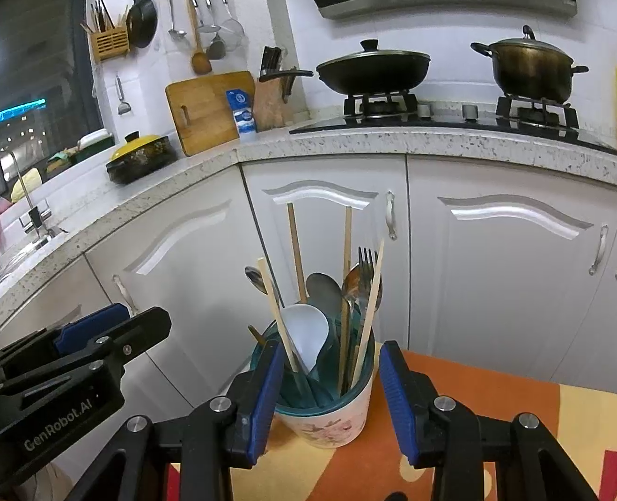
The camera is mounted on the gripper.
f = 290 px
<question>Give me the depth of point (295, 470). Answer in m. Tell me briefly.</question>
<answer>Seen from the camera, point (295, 470) lies at a depth of 0.257 m.</answer>
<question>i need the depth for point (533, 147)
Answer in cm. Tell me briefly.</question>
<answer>In camera coordinates, point (533, 147) has a depth of 33.7 cm.</answer>
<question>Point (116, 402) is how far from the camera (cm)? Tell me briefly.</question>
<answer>The range from the camera to point (116, 402) is 7.8 cm.</answer>
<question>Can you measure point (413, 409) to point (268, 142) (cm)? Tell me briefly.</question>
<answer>The real-world distance between point (413, 409) and point (268, 142) is approximately 65.7 cm.</answer>
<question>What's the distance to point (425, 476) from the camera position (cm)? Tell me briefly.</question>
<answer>Point (425, 476) sits 21.6 cm from the camera.</answer>
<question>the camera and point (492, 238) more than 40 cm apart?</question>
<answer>yes</answer>
